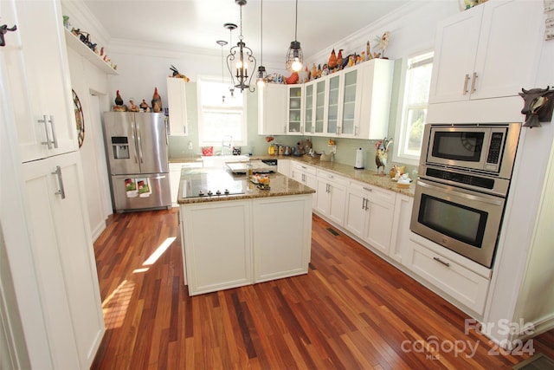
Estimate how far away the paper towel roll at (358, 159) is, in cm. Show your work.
Edge pixels: (359, 147), (359, 169)
Real size ≈ 31.9 cm
Size in the image = 169 − 147 = 22 px
Focal length ≈ 250 px
Distance from the camera = focal length × real size / size in the image = 250 × 31.9 / 22 = 362.5 cm
